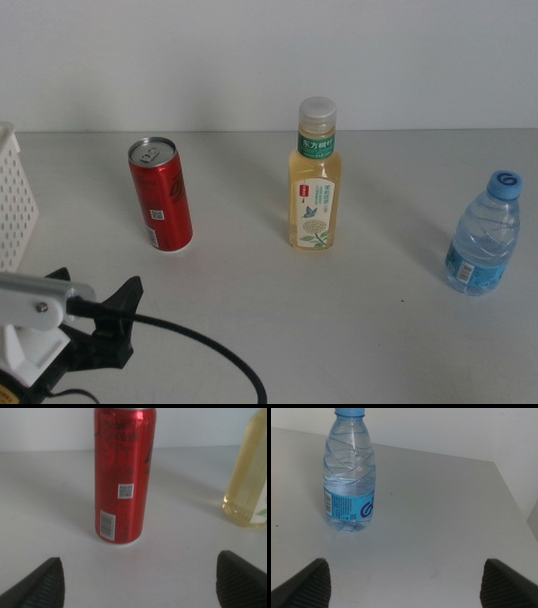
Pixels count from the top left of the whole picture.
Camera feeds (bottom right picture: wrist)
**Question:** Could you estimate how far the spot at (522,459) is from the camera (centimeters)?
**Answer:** 65.0 centimeters

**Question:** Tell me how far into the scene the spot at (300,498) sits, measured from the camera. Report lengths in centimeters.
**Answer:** 39.1 centimeters

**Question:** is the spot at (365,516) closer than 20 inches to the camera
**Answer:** Yes

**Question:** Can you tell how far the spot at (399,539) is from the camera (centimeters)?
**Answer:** 34.9 centimeters

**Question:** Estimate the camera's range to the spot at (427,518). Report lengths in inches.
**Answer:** 15.9 inches

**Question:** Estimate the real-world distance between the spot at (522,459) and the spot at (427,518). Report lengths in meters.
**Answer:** 0.382 meters

